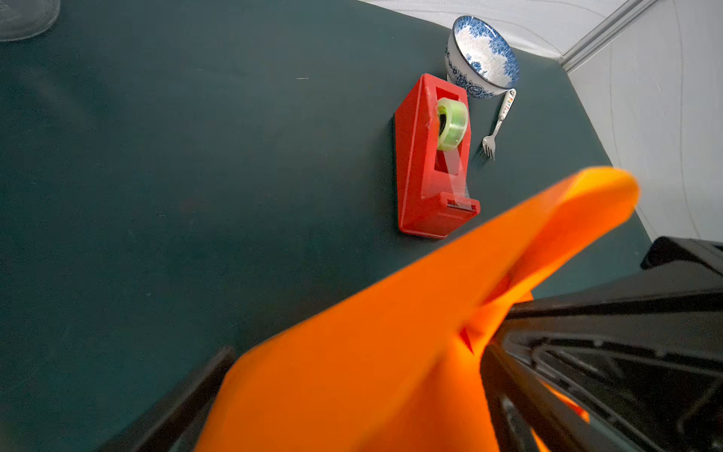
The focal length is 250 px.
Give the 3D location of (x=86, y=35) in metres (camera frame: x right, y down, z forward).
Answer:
(-0.240, -0.150, 0.223)

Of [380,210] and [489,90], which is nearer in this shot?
[380,210]

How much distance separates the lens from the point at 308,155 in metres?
0.265

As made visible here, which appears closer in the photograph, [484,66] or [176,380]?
[176,380]

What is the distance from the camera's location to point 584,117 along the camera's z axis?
528mm

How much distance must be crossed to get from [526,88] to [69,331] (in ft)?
2.180

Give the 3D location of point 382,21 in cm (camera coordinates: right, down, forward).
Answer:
(3.8, -27.9, 38.6)

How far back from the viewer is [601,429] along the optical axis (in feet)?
0.363

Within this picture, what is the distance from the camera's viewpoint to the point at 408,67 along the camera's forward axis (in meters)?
0.371

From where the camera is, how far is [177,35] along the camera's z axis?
0.254 m

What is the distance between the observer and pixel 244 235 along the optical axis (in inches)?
8.57

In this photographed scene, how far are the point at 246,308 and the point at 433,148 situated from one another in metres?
0.216

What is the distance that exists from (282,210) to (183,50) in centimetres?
18.2

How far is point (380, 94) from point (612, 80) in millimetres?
552

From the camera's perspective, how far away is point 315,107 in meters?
0.288

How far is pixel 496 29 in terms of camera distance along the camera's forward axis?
493 millimetres

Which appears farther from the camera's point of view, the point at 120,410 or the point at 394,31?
the point at 394,31
